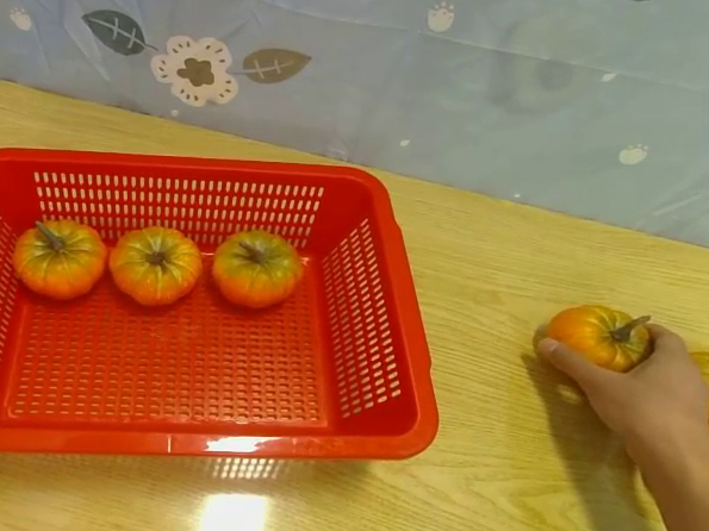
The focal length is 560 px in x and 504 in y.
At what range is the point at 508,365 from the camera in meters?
0.55

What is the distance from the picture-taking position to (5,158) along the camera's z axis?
0.39m

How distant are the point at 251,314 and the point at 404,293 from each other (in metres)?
0.14

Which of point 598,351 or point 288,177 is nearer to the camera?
point 288,177

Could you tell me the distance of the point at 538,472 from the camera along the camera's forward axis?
1.644 feet

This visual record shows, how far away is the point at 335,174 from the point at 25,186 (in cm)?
26.2

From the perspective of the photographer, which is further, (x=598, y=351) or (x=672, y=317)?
(x=672, y=317)

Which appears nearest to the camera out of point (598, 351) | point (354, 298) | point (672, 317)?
point (354, 298)

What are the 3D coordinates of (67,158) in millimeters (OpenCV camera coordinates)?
(-228, -98, 412)

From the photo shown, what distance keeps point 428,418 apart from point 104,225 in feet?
1.02

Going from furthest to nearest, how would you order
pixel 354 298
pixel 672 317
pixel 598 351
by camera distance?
pixel 672 317, pixel 598 351, pixel 354 298

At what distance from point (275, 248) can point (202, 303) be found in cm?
8.6

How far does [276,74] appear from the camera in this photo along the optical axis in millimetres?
557

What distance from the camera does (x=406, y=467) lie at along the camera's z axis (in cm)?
46.8

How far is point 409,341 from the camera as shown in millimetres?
413

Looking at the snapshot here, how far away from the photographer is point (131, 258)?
437 mm

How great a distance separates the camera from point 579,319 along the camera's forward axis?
1.805 feet

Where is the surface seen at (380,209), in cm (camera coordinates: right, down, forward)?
(2.0, -5.2, 48.1)

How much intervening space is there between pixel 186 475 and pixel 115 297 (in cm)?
17.8

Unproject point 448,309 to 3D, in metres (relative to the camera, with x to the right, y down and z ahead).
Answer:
(0.085, 0.046, 0.569)

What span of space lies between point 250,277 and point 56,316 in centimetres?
17.5

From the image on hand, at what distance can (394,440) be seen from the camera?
36.4 cm
